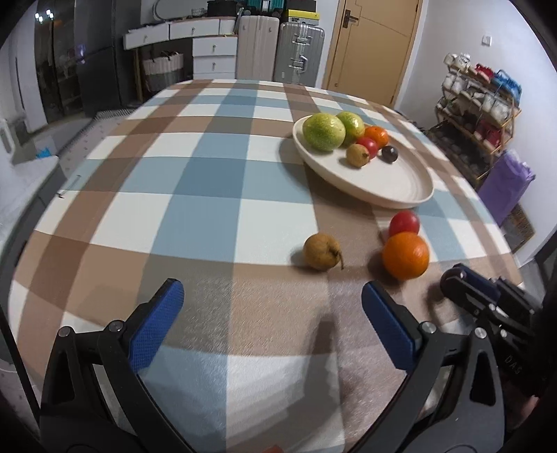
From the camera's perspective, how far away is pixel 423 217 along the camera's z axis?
23.8cm

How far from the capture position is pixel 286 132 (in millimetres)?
333

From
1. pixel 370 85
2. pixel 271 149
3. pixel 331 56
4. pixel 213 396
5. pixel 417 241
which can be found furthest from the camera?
pixel 370 85

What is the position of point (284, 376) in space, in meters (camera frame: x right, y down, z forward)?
(0.008, 0.103, 0.112)

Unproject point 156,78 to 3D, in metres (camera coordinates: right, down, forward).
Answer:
(-1.095, -1.311, 1.469)

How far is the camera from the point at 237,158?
0.265 metres

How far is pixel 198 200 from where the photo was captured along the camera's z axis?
208mm

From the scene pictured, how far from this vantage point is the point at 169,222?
183mm

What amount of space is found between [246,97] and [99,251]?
0.446 meters

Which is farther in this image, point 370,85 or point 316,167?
point 370,85

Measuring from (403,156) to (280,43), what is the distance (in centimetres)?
164.8

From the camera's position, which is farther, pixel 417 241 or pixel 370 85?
pixel 370 85

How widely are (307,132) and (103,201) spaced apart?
0.893 ft

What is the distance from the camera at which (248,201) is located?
215 mm

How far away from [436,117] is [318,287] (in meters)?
2.572

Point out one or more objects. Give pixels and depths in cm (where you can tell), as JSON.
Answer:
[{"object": "shoe rack", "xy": [477, 115]}, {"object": "brown pear", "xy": [321, 251], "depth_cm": 15.6}, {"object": "red fruit", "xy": [404, 223], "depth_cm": 18.3}, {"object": "cream plate", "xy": [400, 188], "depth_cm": 26.6}]

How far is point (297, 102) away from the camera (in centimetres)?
46.0

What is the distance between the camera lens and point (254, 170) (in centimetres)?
25.1
